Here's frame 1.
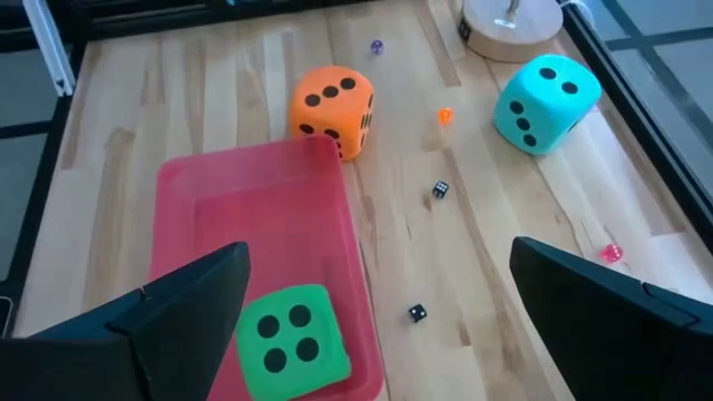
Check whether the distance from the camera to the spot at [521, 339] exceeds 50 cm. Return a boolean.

false

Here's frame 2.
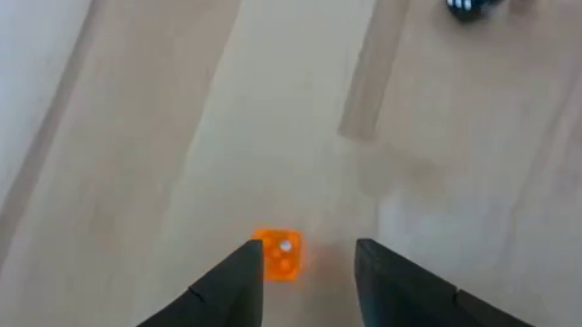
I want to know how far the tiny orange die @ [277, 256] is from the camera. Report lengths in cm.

11.3

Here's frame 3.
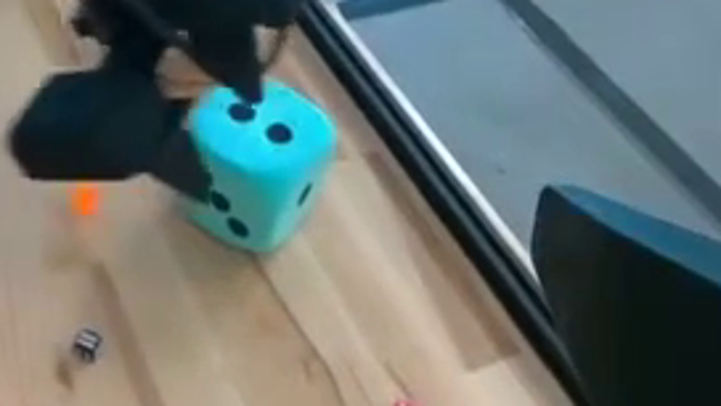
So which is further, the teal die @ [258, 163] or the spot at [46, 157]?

teal die @ [258, 163]

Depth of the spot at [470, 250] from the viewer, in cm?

61.6

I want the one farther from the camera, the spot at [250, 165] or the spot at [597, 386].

spot at [250, 165]

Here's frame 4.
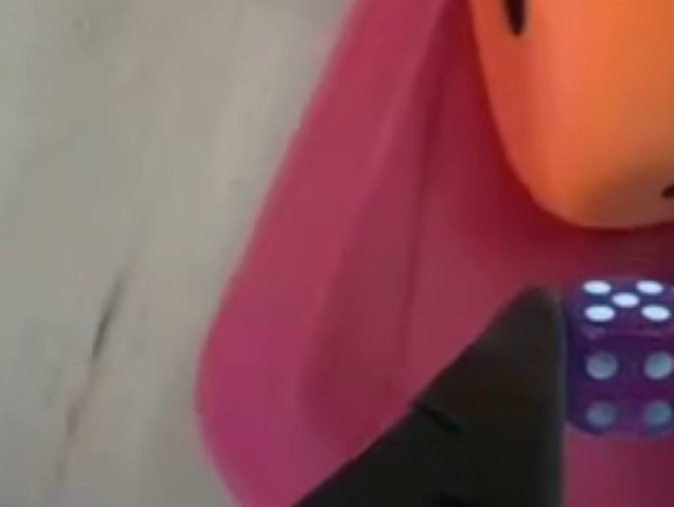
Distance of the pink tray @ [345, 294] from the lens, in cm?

19.1

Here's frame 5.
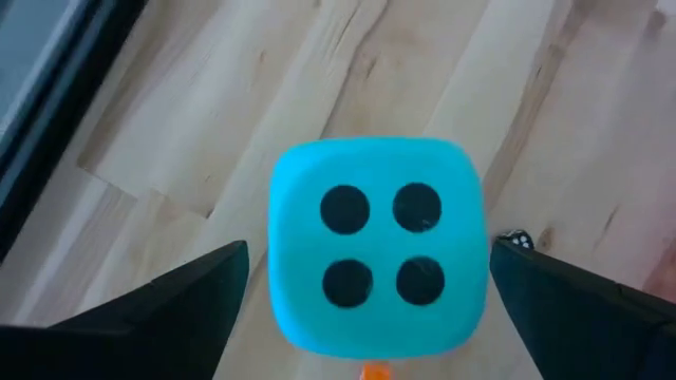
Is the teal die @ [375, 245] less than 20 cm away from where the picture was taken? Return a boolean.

true

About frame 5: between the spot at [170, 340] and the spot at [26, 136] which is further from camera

spot at [26, 136]

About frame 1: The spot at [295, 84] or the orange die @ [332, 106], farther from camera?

spot at [295, 84]

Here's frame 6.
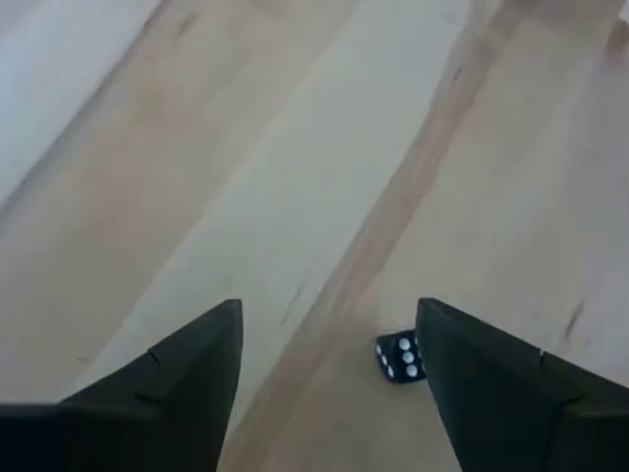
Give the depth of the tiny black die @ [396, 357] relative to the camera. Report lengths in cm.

11.6

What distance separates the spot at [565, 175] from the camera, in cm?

15.3

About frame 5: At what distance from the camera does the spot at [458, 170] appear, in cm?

12.2

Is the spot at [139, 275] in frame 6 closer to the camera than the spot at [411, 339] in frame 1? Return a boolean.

true

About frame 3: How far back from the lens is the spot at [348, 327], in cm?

56.5

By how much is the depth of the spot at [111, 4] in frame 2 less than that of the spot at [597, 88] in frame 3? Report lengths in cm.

194.6

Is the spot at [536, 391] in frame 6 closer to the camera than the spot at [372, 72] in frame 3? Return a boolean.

true

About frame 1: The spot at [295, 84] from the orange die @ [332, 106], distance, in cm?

15.0

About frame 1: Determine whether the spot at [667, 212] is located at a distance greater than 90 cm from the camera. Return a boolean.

false

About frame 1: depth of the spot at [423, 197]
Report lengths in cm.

41.8

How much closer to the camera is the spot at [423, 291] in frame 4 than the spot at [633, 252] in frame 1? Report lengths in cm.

18.8

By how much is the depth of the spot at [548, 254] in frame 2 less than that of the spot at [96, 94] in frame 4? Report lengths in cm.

7.5

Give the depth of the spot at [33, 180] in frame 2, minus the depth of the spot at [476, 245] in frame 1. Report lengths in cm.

-26.6

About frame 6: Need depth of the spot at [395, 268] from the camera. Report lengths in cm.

13.5

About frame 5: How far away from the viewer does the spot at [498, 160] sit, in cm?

19.8

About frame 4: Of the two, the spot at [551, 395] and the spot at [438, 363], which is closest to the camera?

spot at [551, 395]

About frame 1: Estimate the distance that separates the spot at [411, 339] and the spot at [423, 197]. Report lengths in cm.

15.5

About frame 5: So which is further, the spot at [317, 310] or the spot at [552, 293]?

spot at [317, 310]

